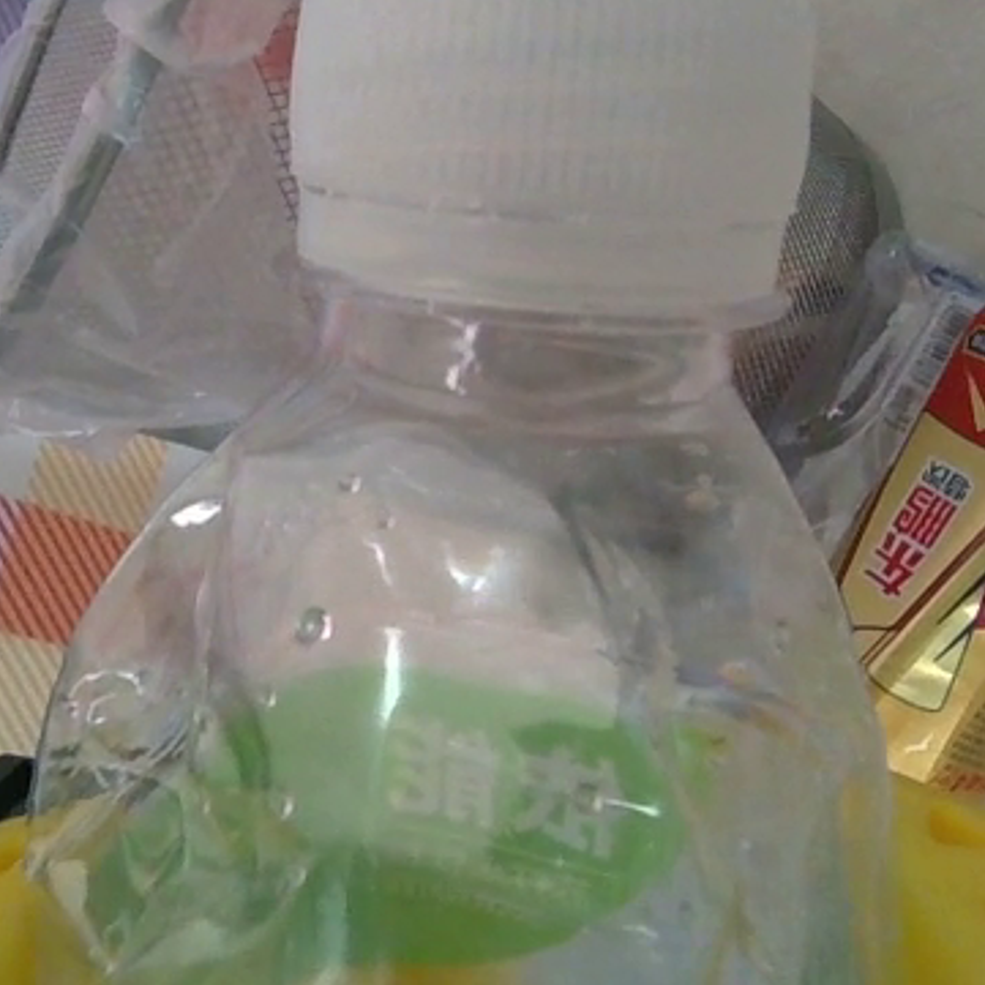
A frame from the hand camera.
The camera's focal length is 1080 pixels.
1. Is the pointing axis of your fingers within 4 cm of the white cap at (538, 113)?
Nope
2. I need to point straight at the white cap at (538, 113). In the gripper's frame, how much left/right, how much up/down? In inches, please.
It's 0.2 in to the right and 2.4 in up in the gripper's frame.
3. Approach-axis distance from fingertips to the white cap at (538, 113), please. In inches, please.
0.4 in along the approach axis.
